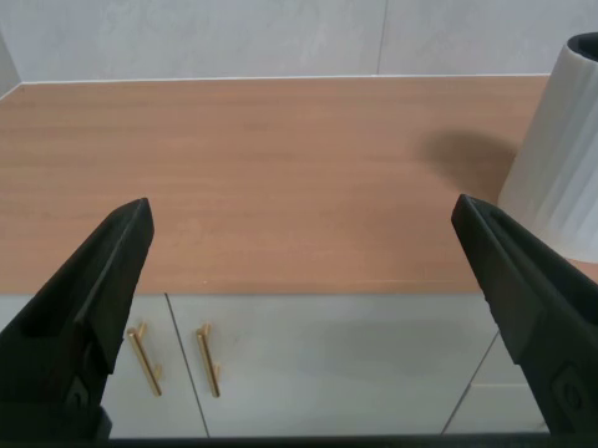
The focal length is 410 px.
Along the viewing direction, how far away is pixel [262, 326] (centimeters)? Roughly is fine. I'd estimate 48 centimeters.
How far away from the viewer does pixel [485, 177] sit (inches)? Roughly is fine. It's about 24 inches away.
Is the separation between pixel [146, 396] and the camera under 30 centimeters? Nope
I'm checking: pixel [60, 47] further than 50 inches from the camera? Nope
